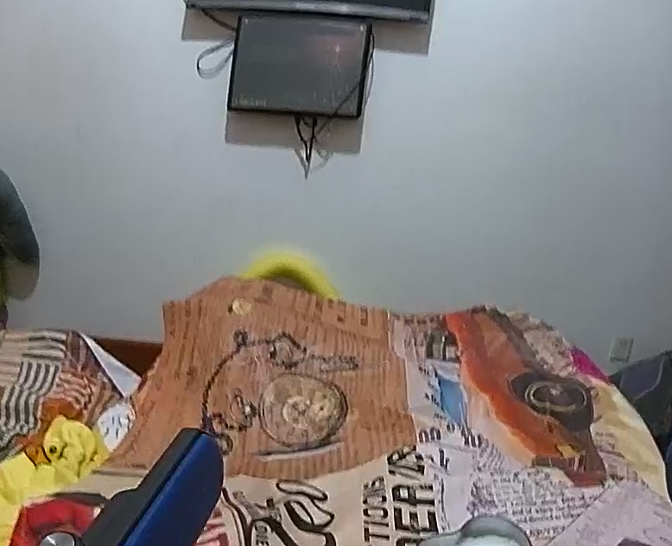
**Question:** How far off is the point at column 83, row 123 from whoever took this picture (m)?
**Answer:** 1.54 m

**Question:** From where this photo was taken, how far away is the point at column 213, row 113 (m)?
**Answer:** 1.54 m

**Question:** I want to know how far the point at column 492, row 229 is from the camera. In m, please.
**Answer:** 1.63 m

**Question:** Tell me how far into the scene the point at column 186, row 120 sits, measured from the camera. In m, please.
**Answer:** 1.55 m

